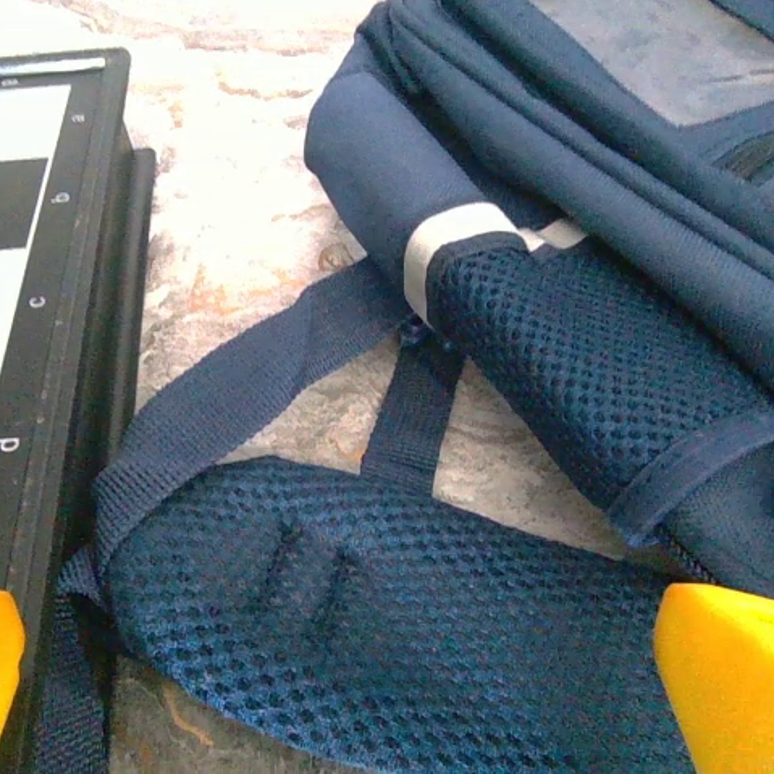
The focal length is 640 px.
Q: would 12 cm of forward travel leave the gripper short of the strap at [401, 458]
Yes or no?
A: no
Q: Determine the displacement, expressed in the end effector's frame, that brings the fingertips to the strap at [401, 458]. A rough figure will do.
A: Move 2 cm to the right, 2 cm down and 8 cm forward.
